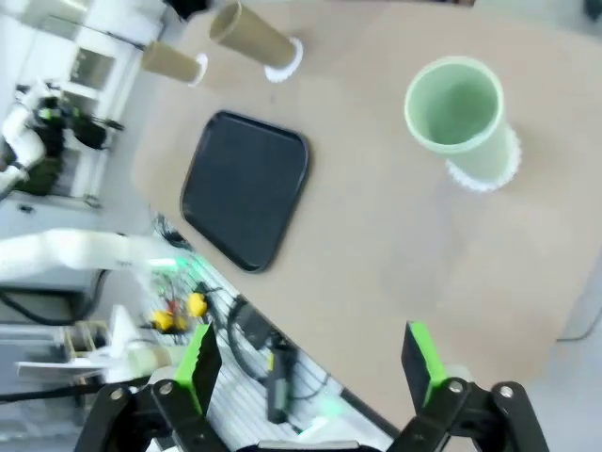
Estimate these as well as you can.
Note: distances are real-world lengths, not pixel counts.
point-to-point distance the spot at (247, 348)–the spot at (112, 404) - 78.4 cm.
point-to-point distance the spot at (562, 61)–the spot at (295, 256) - 49.3 cm.
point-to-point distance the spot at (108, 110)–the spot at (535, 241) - 445.6 cm.
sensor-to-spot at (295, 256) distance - 55.0 cm.
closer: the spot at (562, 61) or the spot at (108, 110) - The spot at (562, 61).
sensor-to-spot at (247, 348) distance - 81.7 cm.
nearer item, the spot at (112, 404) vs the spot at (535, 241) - The spot at (112, 404).
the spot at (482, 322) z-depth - 35.5 cm.
